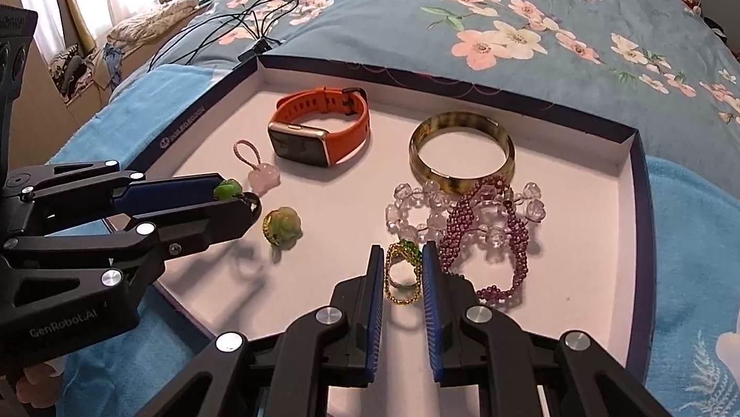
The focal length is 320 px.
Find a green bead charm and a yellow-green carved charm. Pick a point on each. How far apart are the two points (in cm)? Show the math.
Green bead charm: at (227, 189), depth ≈ 13.9 cm
Yellow-green carved charm: at (281, 227), depth ≈ 15.2 cm
Difference across the image ≈ 3.0 cm
Depth difference = 15.2 − 13.9 = 1.3 cm
Straight-line distance = √(difference across the image² + depth difference²) = √(3.0² + 1.3²) = 3.3 cm
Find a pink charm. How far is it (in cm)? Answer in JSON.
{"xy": [265, 180], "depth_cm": 18.2}
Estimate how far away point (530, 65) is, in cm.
37.5
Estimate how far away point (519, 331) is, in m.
0.07
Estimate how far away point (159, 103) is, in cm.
27.8
